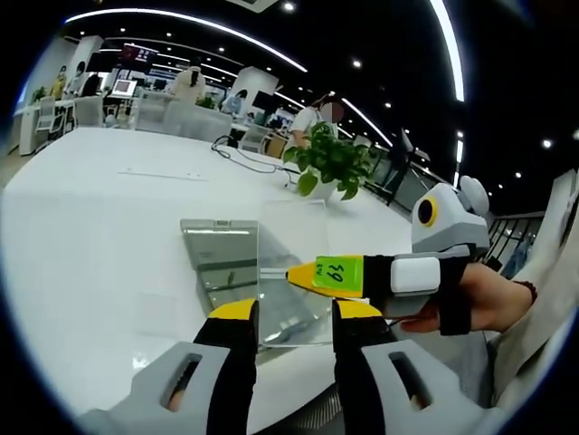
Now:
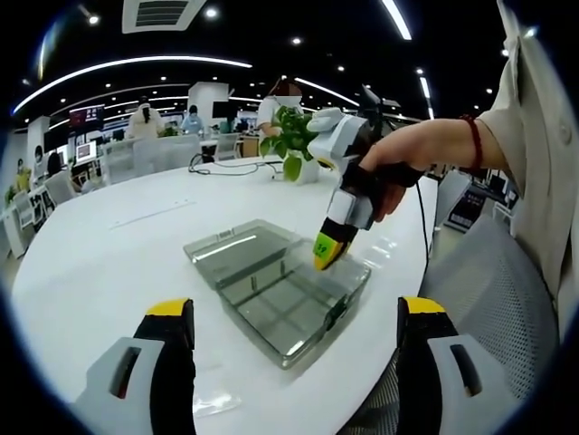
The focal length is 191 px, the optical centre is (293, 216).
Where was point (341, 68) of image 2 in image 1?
[388, 105]
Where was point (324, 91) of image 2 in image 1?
[364, 120]
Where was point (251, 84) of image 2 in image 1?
[300, 88]
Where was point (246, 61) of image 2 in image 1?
[303, 64]
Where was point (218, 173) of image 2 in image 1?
[237, 161]
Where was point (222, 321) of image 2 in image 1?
[191, 299]
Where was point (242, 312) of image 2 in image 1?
[211, 298]
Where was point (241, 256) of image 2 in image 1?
[229, 249]
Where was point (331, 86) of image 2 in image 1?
[372, 118]
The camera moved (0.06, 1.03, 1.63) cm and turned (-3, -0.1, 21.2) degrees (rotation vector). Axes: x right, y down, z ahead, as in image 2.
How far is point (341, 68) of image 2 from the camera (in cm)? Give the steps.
In image 1: (388, 105)
Lens distortion: too large to triangulate
Depth by eye ~ 358.3 cm
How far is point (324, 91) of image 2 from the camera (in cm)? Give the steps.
In image 1: (364, 120)
Lens distortion: too large to triangulate
Depth by eye ~ 480.8 cm
